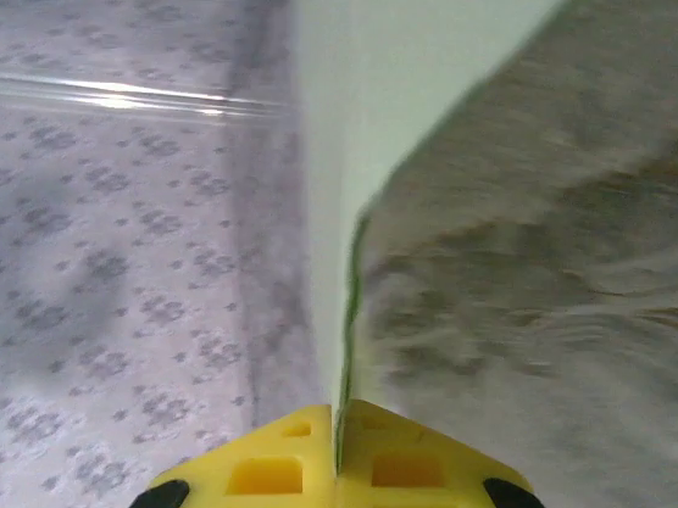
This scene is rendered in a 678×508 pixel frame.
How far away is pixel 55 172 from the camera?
0.586m

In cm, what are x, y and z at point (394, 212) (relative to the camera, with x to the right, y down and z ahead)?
(2.8, -2.1, 24.4)

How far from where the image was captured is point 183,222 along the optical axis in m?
0.626

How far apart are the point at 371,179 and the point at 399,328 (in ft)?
0.269

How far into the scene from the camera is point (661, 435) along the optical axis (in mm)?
121

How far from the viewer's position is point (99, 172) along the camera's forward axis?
23.92 inches

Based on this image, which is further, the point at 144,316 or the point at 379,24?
the point at 144,316

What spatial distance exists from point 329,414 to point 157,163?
62.7 cm

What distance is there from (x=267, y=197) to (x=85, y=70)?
1.121ft

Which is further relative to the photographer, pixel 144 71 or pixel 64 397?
pixel 144 71

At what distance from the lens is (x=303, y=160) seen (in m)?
0.373

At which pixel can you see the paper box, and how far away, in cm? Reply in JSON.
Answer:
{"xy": [360, 91], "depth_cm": 26.9}

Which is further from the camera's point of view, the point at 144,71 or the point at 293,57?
the point at 144,71

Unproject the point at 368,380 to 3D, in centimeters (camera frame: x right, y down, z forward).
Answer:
(1.7, 7.2, 27.2)

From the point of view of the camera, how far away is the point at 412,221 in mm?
228

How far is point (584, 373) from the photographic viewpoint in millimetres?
141

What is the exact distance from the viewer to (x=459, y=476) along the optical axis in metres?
0.065

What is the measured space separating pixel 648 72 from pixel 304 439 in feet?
0.406
